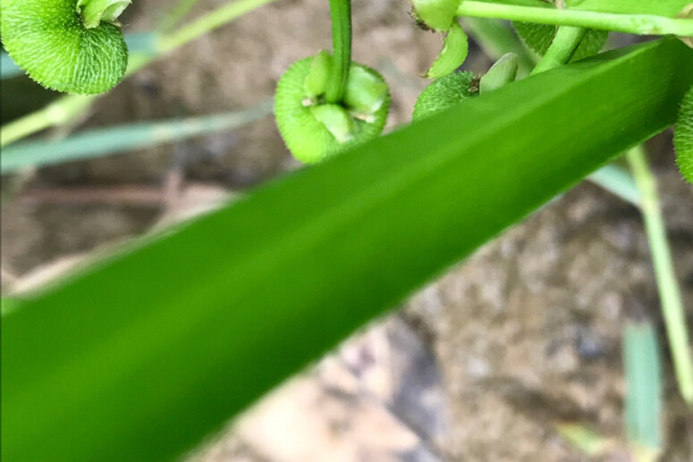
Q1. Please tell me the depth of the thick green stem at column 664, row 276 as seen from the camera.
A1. I'd say 0.193 meters.

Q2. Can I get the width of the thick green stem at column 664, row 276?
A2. I'd estimate 0.004 meters.

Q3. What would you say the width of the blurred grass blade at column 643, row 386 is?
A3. I'd put it at 0.007 meters.

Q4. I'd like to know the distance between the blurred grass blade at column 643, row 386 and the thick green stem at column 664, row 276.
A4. About 0.021 meters.

